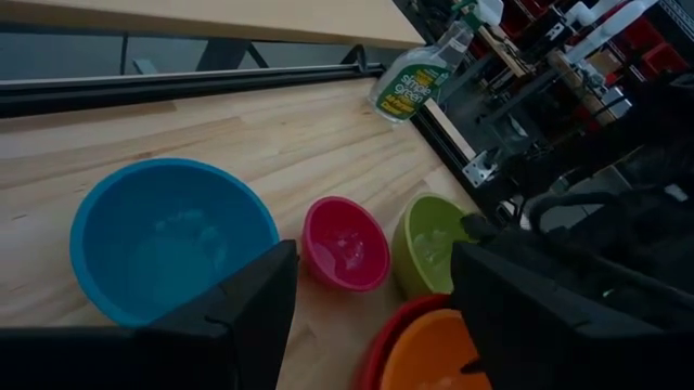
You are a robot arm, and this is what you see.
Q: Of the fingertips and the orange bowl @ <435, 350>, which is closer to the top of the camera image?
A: The fingertips.
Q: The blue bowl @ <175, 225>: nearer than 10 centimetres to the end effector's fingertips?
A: No.
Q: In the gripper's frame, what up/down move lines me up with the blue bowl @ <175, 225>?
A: 7.9 centimetres down.
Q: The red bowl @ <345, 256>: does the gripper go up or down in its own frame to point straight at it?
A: Down.
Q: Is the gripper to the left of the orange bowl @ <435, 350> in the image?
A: Yes.
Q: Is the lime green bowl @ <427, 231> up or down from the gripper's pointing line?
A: Down.
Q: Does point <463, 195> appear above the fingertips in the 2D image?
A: Yes.
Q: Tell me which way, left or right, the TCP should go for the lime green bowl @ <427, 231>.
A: right
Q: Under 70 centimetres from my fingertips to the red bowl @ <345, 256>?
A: Yes.
